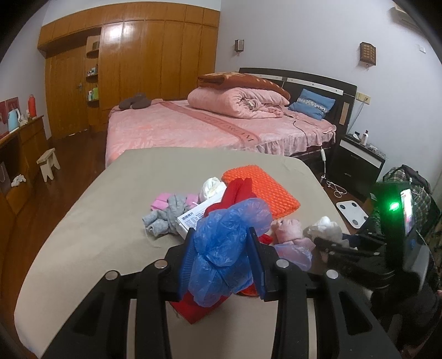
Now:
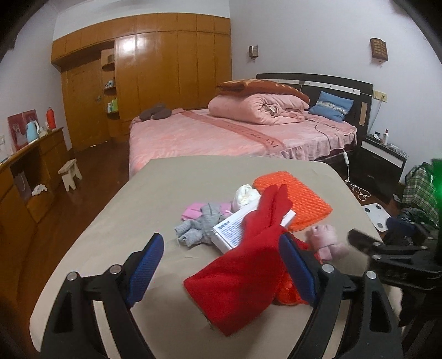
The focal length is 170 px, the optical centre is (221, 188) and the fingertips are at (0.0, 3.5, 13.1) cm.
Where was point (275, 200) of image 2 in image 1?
[239, 193]
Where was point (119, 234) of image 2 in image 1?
[91, 224]
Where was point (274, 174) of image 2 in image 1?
[244, 167]
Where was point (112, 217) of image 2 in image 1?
[86, 208]
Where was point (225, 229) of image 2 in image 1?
[188, 220]
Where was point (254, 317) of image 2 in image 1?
[216, 306]
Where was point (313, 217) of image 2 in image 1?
[279, 211]
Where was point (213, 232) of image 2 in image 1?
[177, 222]
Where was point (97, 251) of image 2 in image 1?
[71, 241]
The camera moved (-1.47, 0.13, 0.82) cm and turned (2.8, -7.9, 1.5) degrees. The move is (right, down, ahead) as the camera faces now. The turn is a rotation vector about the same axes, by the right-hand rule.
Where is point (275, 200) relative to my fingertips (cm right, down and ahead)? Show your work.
In image 1: (239, 193)
Lens distortion: too large to triangulate
Estimated depth ≈ 19.9 cm
Right of the camera ≈ 6.7 cm
Down from the camera ≈ 1.5 cm
From the fingertips = (right, down, depth) - fingertips = (6.7, 1.5, 19.9) - (0.0, 3.5, 13.1) = (6.7, -2.0, 6.8) cm
Is that point where the fingertips would close? no
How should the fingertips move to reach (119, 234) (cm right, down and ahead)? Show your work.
In image 1: (91, 224)
Lens distortion: too large to triangulate
Estimated depth ≈ 23.4 cm
Right of the camera ≈ -16.7 cm
Down from the camera ≈ 7.7 cm
From the fingertips = (right, down, depth) - fingertips = (-16.7, 7.7, 23.4) - (0.0, 3.5, 13.1) = (-16.7, 4.2, 10.3) cm
Is that point where the fingertips would close? no
